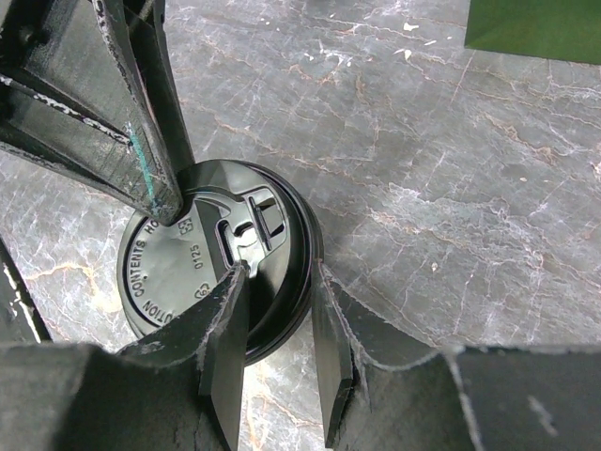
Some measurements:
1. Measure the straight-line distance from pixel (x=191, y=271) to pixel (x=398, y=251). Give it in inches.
about 5 inches
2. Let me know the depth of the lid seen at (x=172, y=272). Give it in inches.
about 7 inches
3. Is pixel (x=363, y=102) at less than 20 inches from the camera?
yes
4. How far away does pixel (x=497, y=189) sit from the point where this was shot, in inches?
about 10 inches
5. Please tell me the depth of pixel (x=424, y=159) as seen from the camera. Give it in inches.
about 10 inches
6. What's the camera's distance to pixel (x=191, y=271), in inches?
about 7 inches
